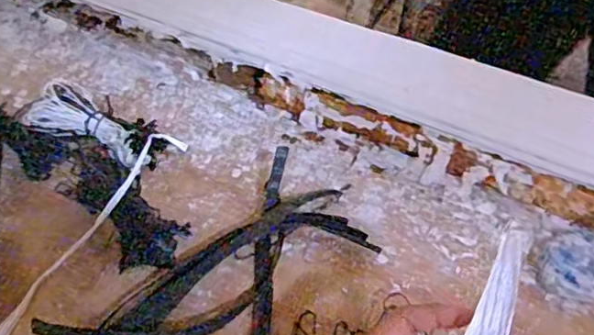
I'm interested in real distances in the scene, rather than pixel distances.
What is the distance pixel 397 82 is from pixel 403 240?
173 millimetres

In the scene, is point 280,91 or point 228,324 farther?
point 280,91

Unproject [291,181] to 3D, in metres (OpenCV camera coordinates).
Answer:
(-0.006, 0.014, 0.567)

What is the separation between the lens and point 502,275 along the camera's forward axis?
328 millimetres

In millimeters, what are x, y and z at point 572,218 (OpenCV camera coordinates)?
(257, 48, 551)

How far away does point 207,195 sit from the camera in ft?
1.810

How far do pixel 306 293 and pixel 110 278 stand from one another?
0.164 metres

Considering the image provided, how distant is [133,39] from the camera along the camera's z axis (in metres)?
0.720

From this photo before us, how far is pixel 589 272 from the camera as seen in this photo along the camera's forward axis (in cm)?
49.7

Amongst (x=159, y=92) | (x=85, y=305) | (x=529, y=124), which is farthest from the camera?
(x=159, y=92)

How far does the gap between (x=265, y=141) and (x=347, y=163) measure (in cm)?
9.0

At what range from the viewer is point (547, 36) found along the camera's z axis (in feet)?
3.650

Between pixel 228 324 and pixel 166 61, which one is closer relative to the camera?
pixel 228 324

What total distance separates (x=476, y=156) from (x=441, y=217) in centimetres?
6.7

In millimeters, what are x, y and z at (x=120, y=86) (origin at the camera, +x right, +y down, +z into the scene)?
(-205, -93, 652)

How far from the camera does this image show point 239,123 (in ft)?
2.049

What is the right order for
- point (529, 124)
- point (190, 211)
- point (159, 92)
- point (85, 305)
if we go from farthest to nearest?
point (159, 92) → point (529, 124) → point (190, 211) → point (85, 305)

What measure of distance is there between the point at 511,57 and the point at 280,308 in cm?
88.2

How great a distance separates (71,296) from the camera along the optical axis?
17.88 inches

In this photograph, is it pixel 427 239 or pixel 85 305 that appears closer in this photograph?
pixel 85 305

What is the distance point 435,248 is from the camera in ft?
1.725

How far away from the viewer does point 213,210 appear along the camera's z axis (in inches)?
21.18

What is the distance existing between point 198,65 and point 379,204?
28.6cm
